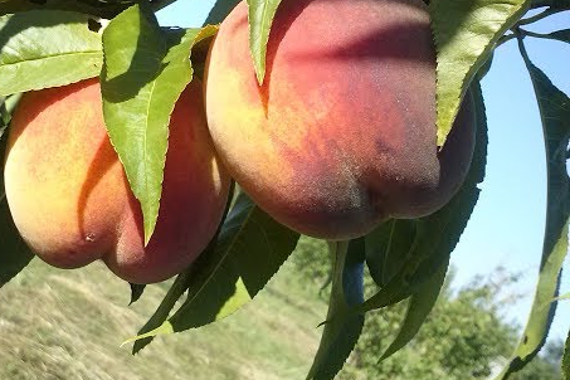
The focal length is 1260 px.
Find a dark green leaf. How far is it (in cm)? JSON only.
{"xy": [144, 100], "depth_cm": 35.9}
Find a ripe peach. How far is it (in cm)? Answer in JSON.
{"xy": [336, 107], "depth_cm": 36.5}
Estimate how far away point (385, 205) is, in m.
0.387
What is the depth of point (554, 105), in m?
0.461
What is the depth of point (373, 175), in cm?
37.4
